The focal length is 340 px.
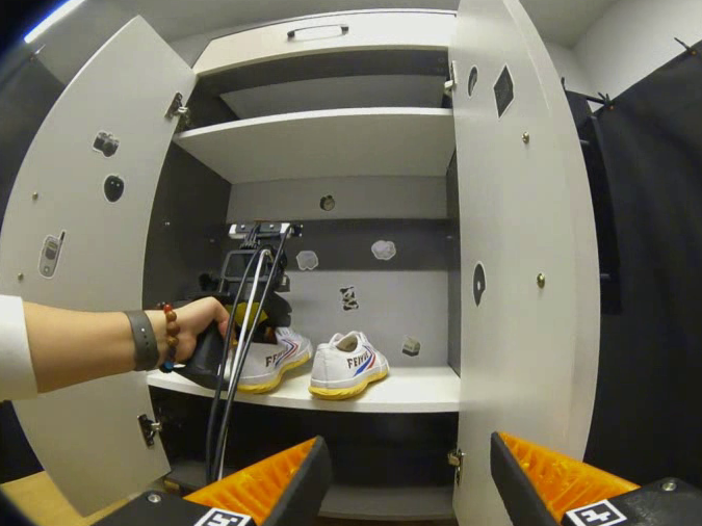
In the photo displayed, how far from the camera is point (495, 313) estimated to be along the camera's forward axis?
0.246 metres

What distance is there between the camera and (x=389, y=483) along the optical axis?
416 millimetres

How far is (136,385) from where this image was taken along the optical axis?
40.4cm

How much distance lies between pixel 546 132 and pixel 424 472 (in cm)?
57.0

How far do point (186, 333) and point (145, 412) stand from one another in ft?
0.831

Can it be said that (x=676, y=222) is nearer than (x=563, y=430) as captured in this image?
No

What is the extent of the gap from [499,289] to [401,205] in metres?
0.515

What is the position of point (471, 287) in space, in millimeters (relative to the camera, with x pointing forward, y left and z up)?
(327, -124, -28)

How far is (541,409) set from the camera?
14.5 centimetres

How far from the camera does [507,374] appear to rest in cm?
20.9

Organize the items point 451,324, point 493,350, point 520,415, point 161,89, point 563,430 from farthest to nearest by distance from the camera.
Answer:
point 451,324 > point 161,89 > point 493,350 > point 520,415 > point 563,430

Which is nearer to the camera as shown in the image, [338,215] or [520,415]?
[520,415]

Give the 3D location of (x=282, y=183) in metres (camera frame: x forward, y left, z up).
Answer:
(0.779, 0.171, 0.219)

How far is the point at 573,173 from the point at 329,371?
0.374 metres

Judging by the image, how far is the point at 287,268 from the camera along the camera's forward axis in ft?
2.432

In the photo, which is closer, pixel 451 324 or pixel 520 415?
pixel 520 415

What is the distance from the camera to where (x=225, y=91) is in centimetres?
60.7

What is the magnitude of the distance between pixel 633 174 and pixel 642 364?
642mm

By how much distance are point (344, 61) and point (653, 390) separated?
1136mm

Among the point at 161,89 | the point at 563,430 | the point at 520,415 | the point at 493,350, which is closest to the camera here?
the point at 563,430

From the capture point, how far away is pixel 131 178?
0.419 metres

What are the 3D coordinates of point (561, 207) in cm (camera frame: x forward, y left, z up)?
(14.2, -10.5, 3.4)

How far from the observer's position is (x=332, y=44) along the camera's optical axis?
1.575 feet
